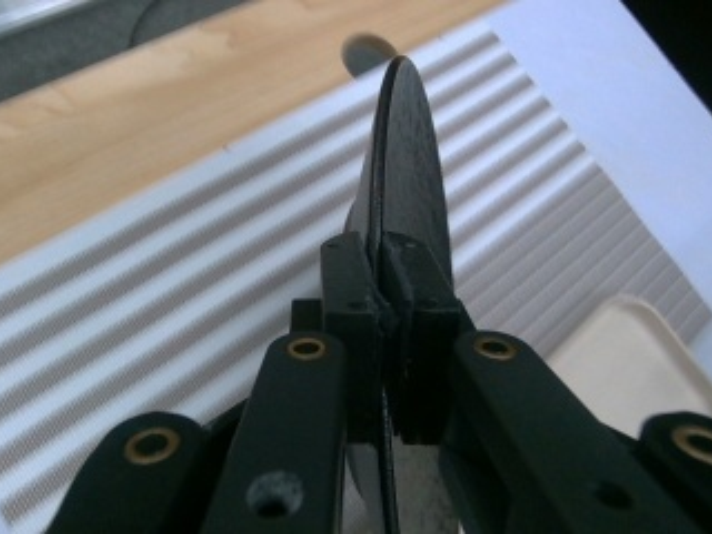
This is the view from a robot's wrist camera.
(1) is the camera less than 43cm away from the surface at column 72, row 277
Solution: yes
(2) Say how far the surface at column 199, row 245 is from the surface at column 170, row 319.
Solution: 4.5cm or so.
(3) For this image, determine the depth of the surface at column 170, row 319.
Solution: Roughly 26.2cm from the viewpoint.
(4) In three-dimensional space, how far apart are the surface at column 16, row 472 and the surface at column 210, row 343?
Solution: ~11.3cm
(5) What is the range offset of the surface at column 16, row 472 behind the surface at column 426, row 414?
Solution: The surface at column 16, row 472 is 13.8cm farther back.
